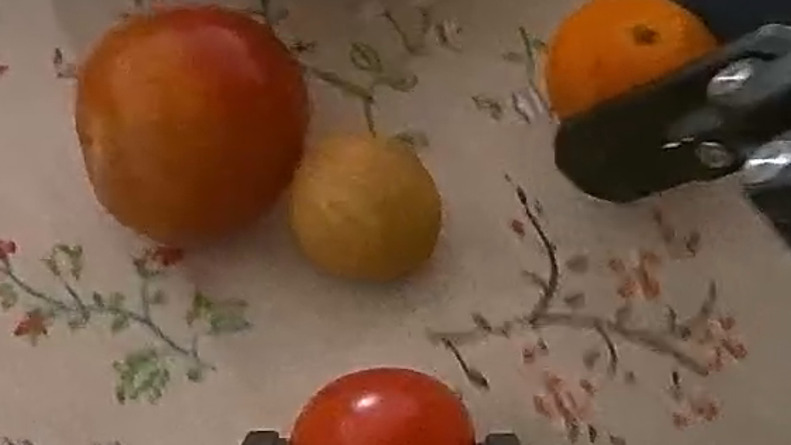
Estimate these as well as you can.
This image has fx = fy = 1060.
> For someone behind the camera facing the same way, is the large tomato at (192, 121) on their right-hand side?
no
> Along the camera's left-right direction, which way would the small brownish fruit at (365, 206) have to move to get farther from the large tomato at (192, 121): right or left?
right
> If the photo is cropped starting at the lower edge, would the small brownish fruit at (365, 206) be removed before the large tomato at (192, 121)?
yes
